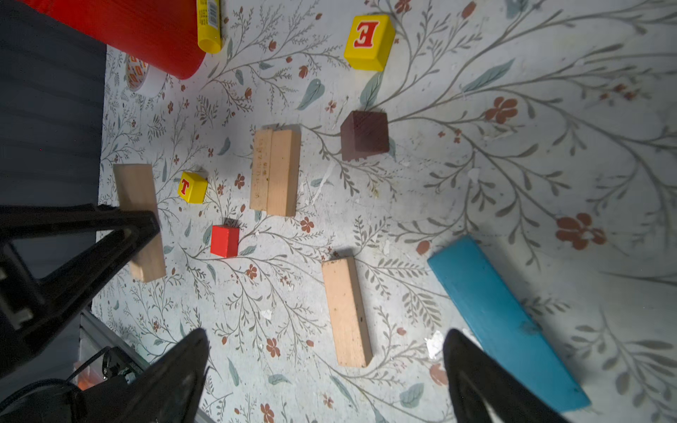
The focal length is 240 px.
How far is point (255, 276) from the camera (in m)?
0.255
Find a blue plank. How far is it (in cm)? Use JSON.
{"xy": [508, 335], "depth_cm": 13.0}
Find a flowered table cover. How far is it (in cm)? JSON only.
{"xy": [523, 93], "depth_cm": 14.1}
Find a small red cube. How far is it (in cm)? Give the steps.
Location: (224, 234)
Edges: (223, 256), (226, 226)
Apparent size = sqrt((226 - 223)^2 + (256 - 226)^2) = 30 px
Physical size: about 3.2 cm
Depth = focal length * physical size / apparent size = 240 * 3.2 / 30 = 25.6 cm
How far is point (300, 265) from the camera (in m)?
0.224
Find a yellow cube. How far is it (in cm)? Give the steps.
Location: (372, 31)
Edges: (349, 35), (390, 47)
Apparent size = sqrt((390 - 349)^2 + (47 - 35)^2) = 43 px
Physical size: about 3.3 cm
Depth = focal length * physical size / apparent size = 240 * 3.3 / 43 = 18.4 cm
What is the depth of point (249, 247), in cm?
26.0
